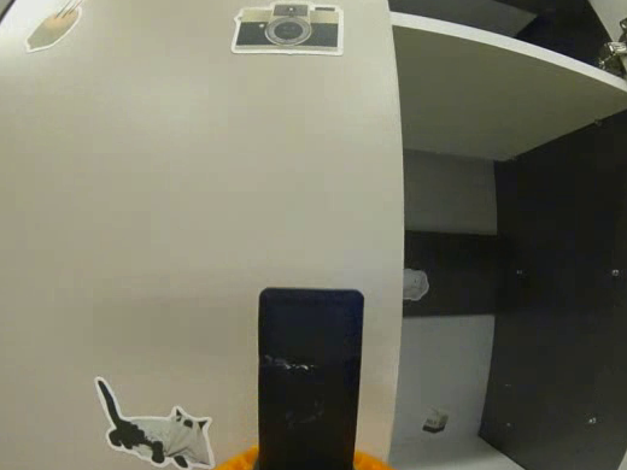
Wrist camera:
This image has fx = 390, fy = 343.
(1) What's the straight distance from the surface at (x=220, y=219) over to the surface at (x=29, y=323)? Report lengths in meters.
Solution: Approximately 0.110 meters.
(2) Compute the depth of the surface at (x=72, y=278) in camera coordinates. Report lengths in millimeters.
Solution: 147 millimeters from the camera.
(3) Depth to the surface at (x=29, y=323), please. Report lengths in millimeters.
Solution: Approximately 142 millimeters.
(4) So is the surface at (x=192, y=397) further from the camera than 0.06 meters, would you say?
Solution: yes
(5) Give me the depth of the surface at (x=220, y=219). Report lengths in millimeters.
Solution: It's about 156 millimeters away.
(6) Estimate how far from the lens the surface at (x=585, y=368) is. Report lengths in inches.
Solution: 11.6 inches from the camera.
